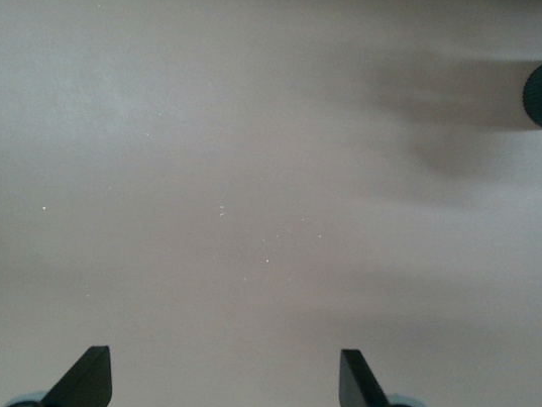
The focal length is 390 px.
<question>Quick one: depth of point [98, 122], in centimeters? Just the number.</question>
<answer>55.5</answer>
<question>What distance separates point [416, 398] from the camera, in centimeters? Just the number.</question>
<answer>60.7</answer>
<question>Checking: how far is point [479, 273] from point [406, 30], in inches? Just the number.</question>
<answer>14.5</answer>
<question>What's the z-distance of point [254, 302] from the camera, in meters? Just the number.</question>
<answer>0.586</answer>
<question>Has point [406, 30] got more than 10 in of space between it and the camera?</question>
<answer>Yes.</answer>
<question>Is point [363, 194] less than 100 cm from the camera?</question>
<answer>Yes.</answer>
